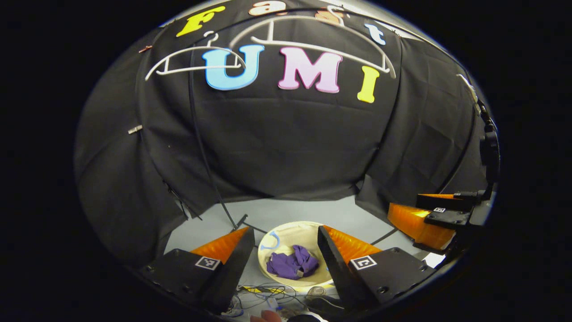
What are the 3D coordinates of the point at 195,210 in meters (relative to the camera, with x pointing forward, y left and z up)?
(0.982, 0.769, -0.476)

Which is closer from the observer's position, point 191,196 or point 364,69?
point 364,69

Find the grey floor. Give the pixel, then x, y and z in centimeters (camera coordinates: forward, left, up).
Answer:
(308, 212), at (115.7, -20.2, -50.0)

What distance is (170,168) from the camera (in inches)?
29.74

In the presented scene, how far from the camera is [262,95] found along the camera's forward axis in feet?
2.039

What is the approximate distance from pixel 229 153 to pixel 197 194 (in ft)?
1.707

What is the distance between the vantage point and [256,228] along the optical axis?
0.972 meters

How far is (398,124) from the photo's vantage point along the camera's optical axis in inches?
30.34

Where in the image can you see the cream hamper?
(286,232)

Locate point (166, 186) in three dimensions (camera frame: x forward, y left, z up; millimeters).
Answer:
(769, 871, -203)

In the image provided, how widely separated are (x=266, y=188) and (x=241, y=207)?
348mm

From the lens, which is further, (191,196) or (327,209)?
(327,209)

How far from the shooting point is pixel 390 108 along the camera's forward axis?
0.753 meters

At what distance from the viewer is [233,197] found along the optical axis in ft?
3.603

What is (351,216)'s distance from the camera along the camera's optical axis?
116.6 centimetres

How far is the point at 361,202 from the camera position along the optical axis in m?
1.233

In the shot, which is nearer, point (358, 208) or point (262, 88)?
point (262, 88)

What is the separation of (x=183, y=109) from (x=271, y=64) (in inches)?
21.40

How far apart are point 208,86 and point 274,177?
0.758m
